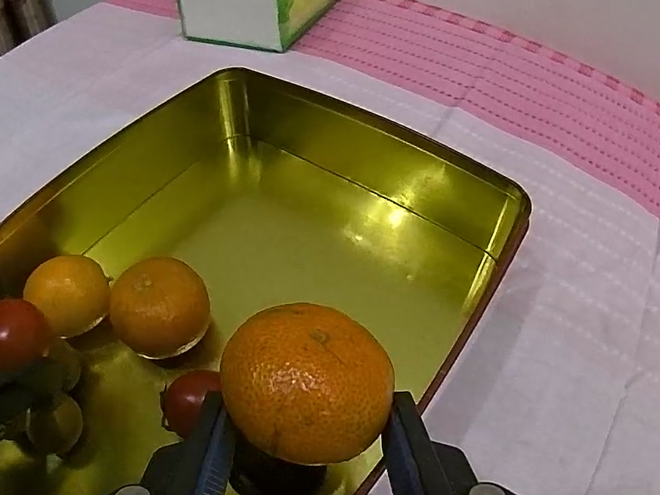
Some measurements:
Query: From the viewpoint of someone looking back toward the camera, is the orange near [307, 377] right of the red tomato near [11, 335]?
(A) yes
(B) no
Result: B
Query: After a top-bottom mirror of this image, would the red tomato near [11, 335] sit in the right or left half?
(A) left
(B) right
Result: A
